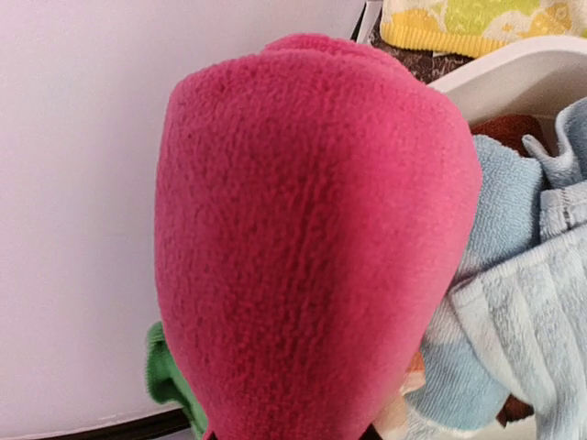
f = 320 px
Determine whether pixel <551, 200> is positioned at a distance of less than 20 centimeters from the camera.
Yes

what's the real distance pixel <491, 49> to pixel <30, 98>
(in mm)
Approximately 314 millimeters

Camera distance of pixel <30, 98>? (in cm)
Approximately 14.3 centimeters

